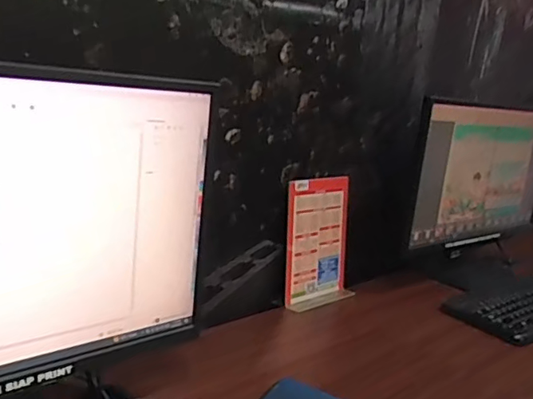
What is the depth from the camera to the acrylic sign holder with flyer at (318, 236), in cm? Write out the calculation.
Edge pixels: (311, 178), (318, 307)
True size across the view ≈ 22.3 cm
Apparent size = √((318 - 311)² + (307 - 178)²) = 129 px
Focal length ≈ 550 px
Distance from the camera = focal length · true size / apparent size = 550 · 22.3 / 129 = 95.1 cm
